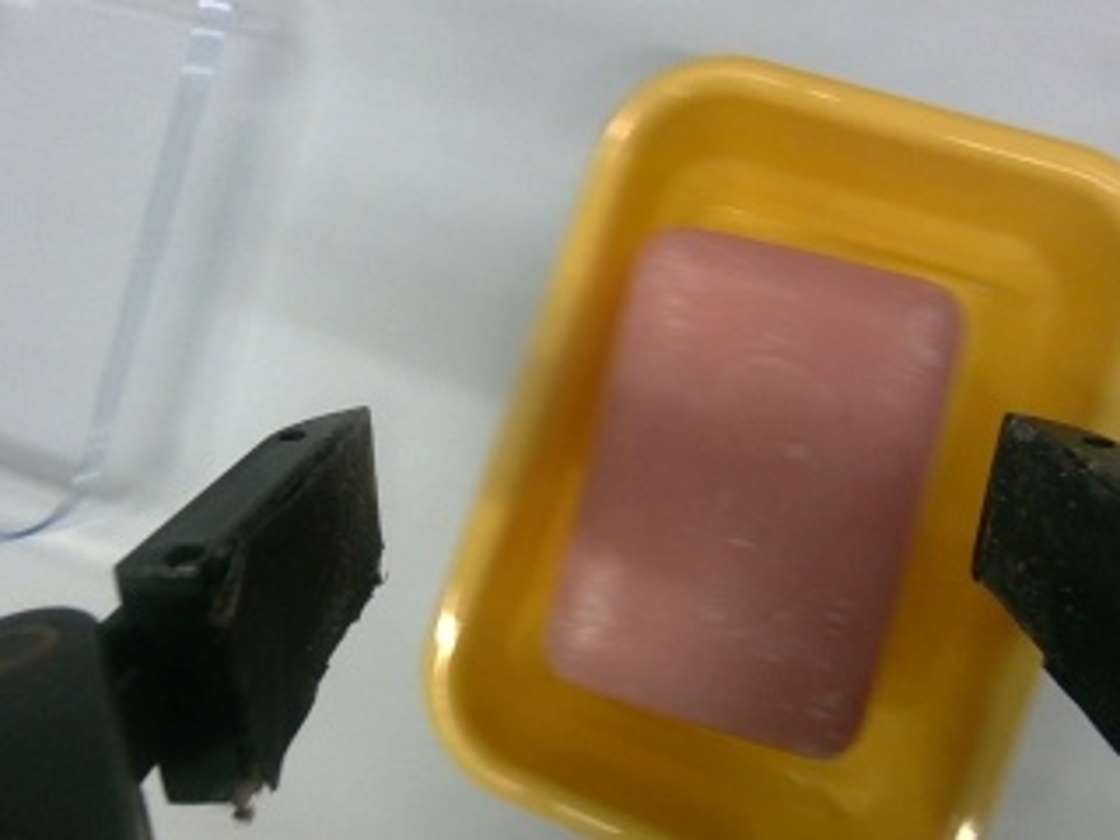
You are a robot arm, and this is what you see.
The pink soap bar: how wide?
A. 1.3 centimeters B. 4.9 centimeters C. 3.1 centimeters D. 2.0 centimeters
B. 4.9 centimeters
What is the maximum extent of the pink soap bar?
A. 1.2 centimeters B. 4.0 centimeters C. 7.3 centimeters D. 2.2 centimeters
C. 7.3 centimeters
